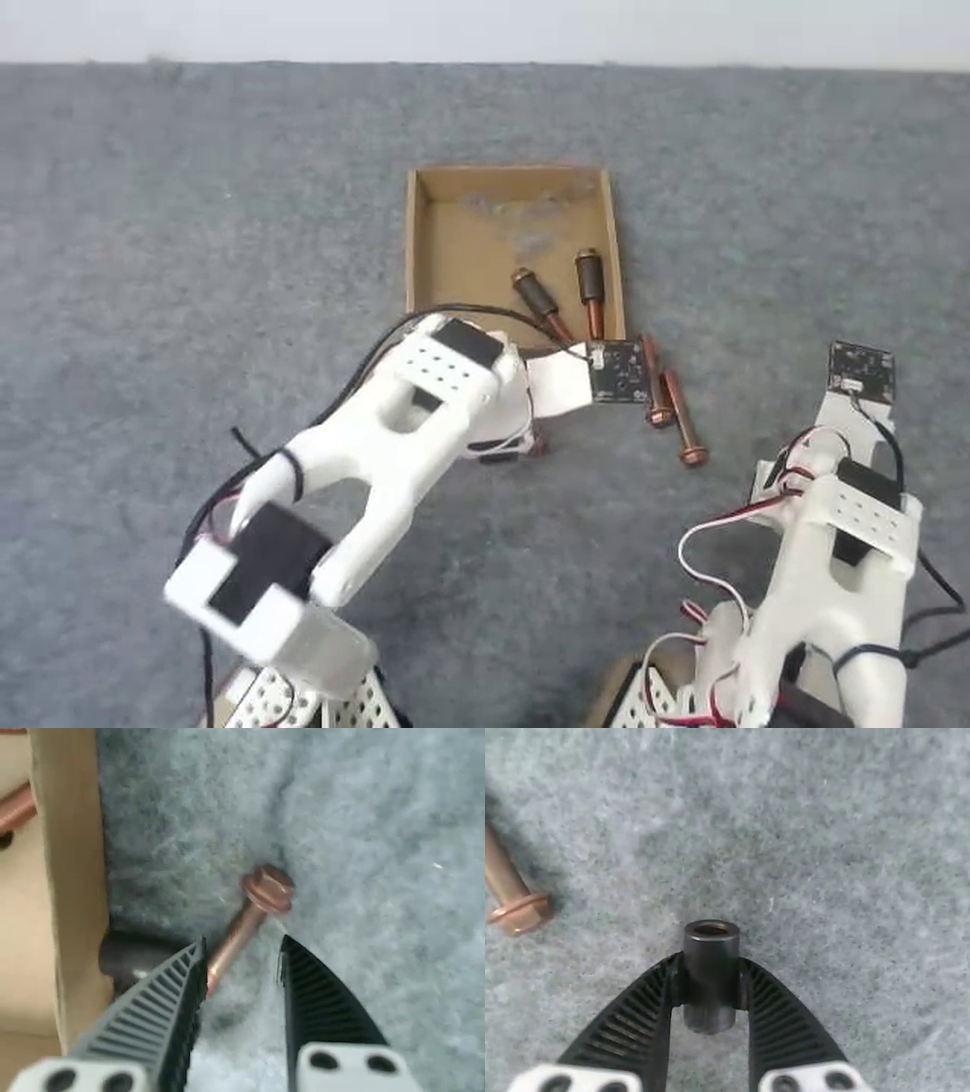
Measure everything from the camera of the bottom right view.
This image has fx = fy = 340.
At what distance from the camera does the dark sleeve at column 710, row 944 appear?
1. 20.0 centimeters 2. 38.1 centimeters 3. 10.5 centimeters
=> 3
Find the distance between pixel column 546, row 760 and the camera.
1. 52.7 centimeters 2. 114.6 centimeters 3. 11.2 centimeters 4. 24.3 centimeters
=> 3
Estimate how far from the lens pixel column 945, row 913 is.
1. 6.3 centimeters 2. 12.4 centimeters 3. 3.3 centimeters 4. 24.1 centimeters
=> 2
Find the distance between pixel column 661, row 788 and the camera.
1. 11.4 centimeters 2. 18.5 centimeters
=> 1
Range to pixel column 764, row 746?
1. 11.1 centimeters 2. 20.0 centimeters
=> 1
quick q: pixel column 690, row 1023 under 20 centimeters from the cam?
1. Yes 2. No
=> 1
